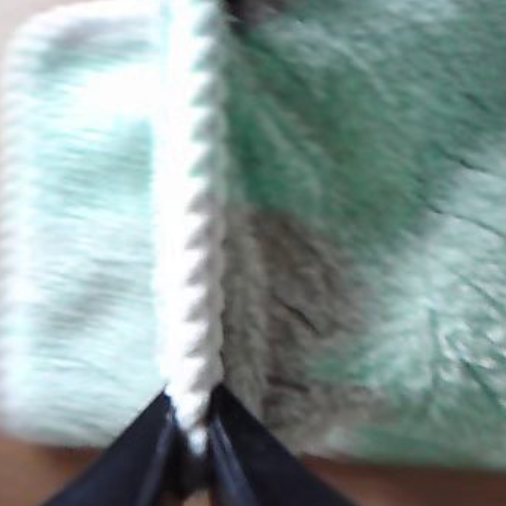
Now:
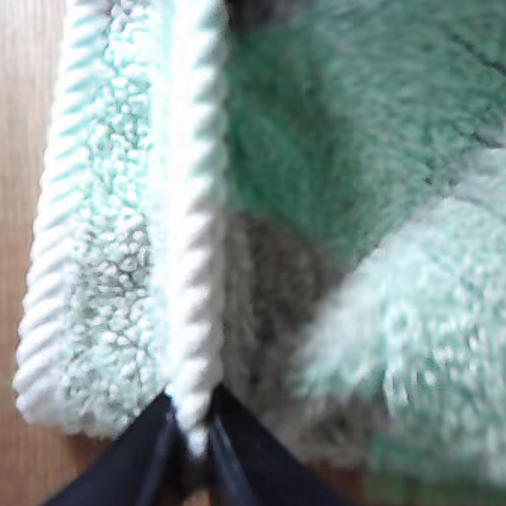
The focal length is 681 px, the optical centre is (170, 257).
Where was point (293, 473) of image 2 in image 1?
on the gripper
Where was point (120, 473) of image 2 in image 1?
on the gripper
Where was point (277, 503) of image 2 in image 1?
on the gripper
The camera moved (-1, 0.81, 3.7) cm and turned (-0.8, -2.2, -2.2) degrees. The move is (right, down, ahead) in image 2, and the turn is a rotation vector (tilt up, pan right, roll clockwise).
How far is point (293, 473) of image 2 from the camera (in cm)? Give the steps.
Match in image 1: it moves with the camera, so can't triangulate
Depth ≈ 9.4 cm
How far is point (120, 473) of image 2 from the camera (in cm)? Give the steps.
Match in image 1: it moves with the camera, so can't triangulate
Depth ≈ 9.6 cm
